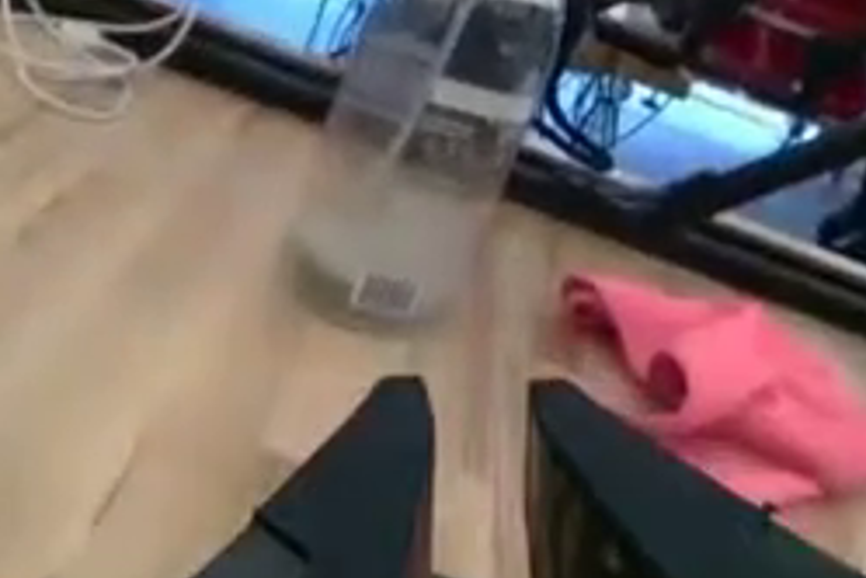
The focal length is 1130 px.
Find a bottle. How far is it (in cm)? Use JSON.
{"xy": [453, 60], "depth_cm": 47.1}
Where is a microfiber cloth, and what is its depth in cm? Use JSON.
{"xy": [763, 419], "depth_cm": 50.8}
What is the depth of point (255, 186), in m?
0.587
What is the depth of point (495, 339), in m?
0.521
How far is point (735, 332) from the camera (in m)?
0.544
